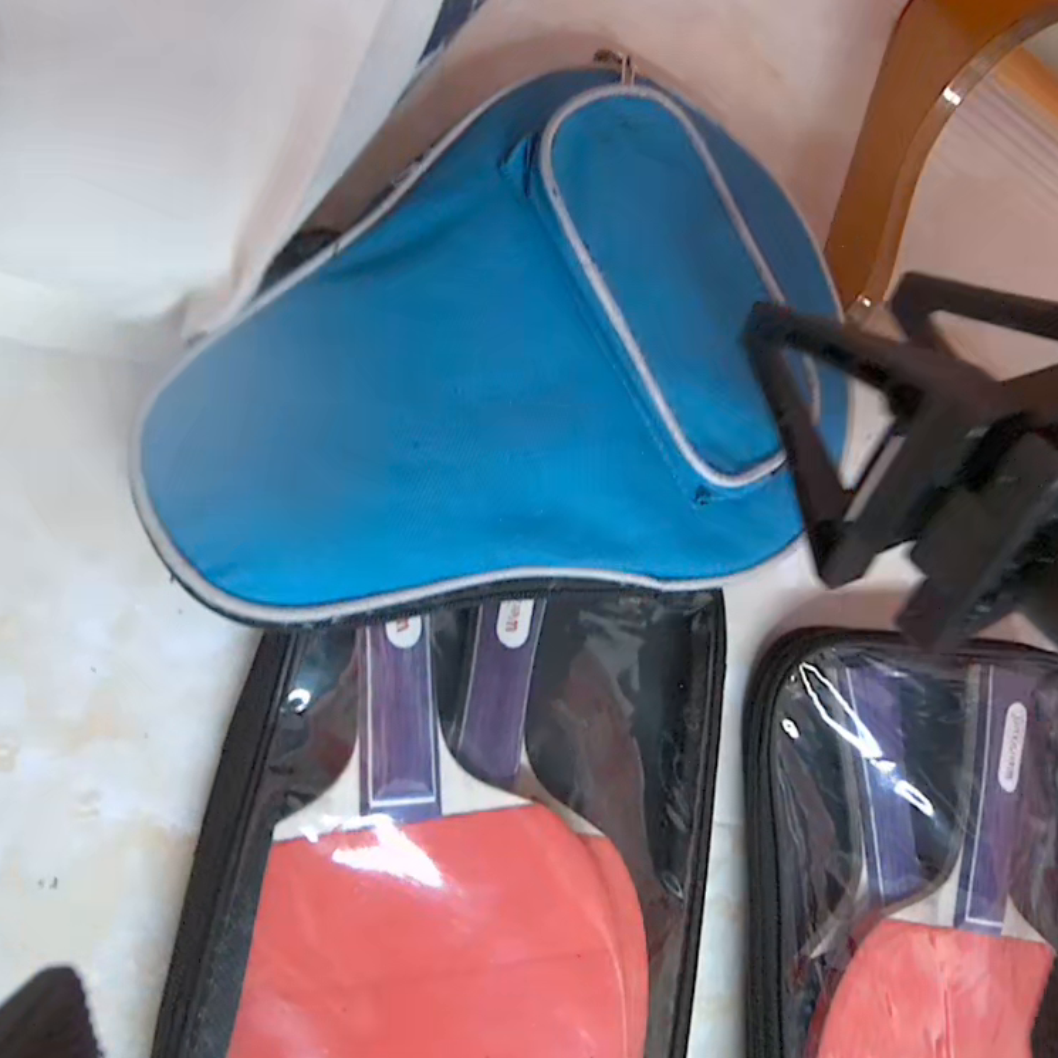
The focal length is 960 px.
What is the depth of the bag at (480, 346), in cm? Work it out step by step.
Actual size ≈ 15.4 cm
Endpoints: (461, 125), (502, 586)
Size in pixels = √((502 - 461)² + (586 - 125)²) = 463 px
Distance = focal length · actual size / size in pixels = 960 · 15.4 / 463 = 31.9 cm
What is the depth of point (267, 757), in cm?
30.5
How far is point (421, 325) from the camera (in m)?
0.312
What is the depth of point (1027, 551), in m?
0.233
